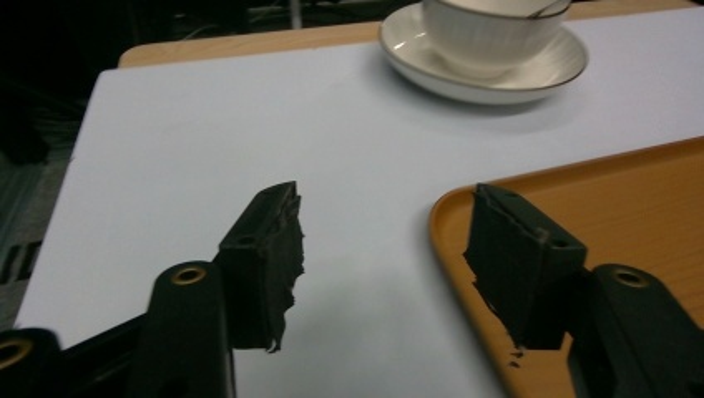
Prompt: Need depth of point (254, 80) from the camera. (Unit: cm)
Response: 32.7 centimeters

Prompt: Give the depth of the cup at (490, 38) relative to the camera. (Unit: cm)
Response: 26.7 centimeters

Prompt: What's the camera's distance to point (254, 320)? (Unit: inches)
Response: 2.9 inches

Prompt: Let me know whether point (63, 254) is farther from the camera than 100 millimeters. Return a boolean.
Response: true

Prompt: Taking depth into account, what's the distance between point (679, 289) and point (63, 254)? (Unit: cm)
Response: 33.6 centimeters

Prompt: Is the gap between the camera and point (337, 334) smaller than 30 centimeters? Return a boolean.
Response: true

